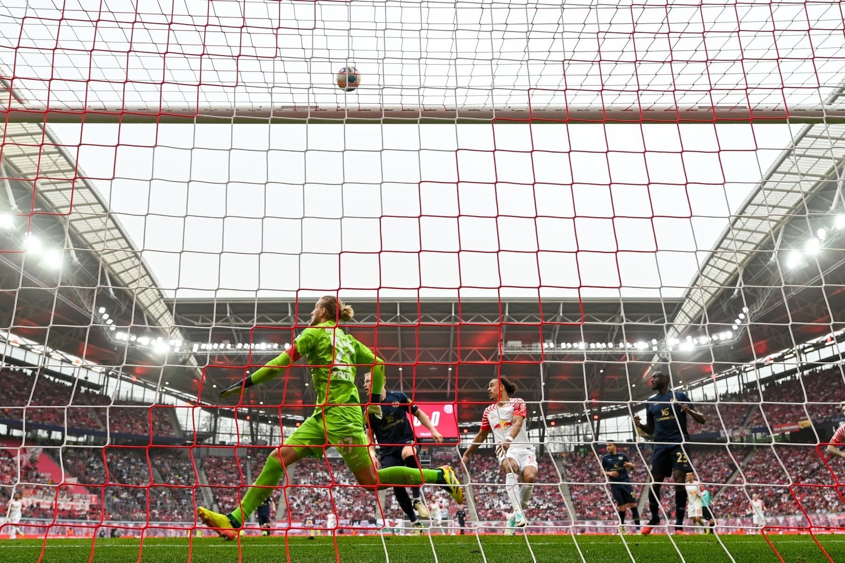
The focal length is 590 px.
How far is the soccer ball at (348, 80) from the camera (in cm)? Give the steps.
Endpoints: (348, 65), (348, 92)
Actual size ≈ 26.9 cm
Size in pixels = 92 - 65 = 27 px
Distance = focal length × actual size / size in pixels = 590 × 26.9 / 27 = 587.8 cm
